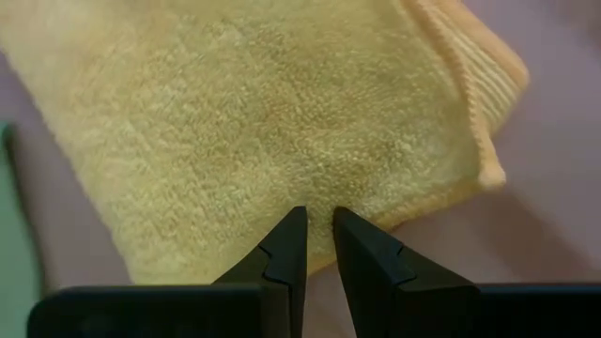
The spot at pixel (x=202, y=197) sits 11.9 centimeters from the camera.
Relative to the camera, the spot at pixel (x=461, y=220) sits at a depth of 10.0 centimeters.
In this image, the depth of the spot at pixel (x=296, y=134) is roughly 11.0 centimeters.
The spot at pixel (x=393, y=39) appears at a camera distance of 10.0 centimeters.
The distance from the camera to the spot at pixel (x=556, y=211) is 9.3 centimeters.
